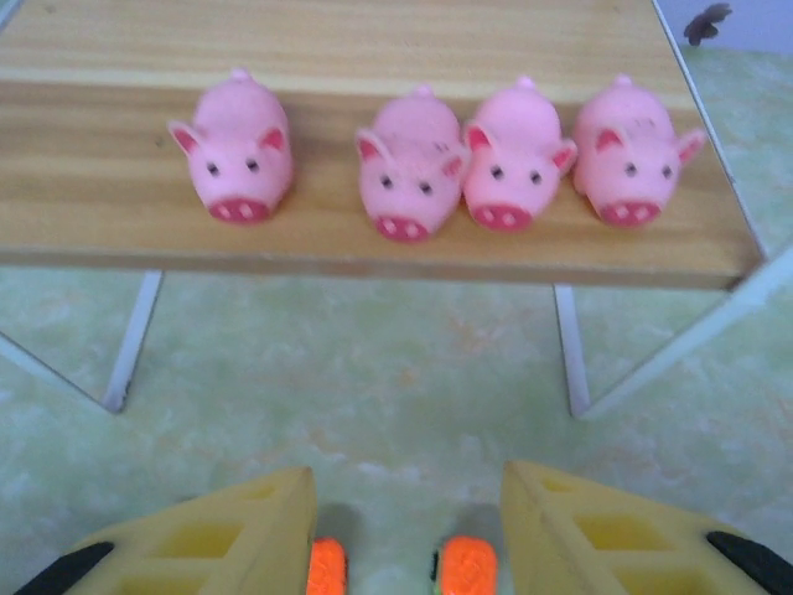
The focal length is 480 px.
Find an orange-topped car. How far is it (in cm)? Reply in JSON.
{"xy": [466, 563], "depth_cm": 22.0}
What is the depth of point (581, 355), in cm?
31.1
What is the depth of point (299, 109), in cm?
18.3
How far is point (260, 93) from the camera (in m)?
0.149
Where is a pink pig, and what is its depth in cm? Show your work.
Location: (236, 145)
Endpoints: (202, 97), (277, 203)
Size in the image = √((277 − 202)² + (203 − 97)²) = 130 px
True size ≈ 4.0 cm
Depth = focal length × true size ÷ size in the image = 480 × 4.0 ÷ 130 = 14.8 cm
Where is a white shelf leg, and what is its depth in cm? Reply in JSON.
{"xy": [114, 399], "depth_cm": 28.5}
